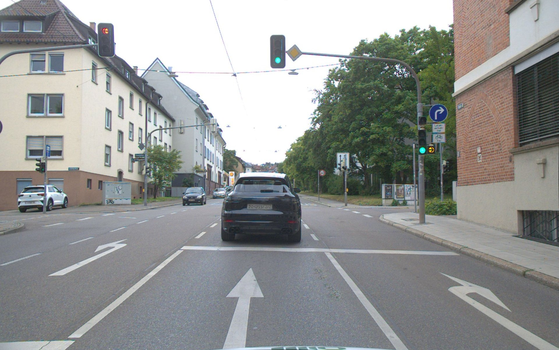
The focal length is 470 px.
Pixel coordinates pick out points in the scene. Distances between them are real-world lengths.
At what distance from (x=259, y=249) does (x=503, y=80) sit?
8489mm

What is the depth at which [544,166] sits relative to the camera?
442 inches

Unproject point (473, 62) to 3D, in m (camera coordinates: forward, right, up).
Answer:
(15.29, 6.17, 3.39)

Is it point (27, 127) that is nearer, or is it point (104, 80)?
point (27, 127)

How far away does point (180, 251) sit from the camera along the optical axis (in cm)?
976

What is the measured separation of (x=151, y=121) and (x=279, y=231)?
45.8 meters

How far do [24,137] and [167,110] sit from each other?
32252 mm

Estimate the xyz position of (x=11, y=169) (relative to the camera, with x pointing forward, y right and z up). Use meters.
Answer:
(33.22, -19.29, 0.17)

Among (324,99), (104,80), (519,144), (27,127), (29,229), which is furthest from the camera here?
(324,99)

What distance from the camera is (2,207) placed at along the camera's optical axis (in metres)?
33.1

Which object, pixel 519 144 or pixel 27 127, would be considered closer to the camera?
pixel 519 144

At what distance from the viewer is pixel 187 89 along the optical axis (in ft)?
220

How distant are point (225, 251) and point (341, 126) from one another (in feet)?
103

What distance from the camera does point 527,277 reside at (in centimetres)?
776

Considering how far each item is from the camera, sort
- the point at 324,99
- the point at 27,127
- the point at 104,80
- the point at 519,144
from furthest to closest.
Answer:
the point at 324,99 → the point at 104,80 → the point at 27,127 → the point at 519,144

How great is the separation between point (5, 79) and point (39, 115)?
3.47 metres

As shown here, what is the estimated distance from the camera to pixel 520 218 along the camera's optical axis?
1245 centimetres

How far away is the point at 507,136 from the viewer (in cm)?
1314

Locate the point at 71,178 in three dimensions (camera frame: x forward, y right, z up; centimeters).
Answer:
(3332, -1510, -46)

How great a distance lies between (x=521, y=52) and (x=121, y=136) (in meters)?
37.1

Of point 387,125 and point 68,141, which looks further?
point 387,125

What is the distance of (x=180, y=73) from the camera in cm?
2445

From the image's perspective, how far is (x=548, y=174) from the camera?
11.2 m
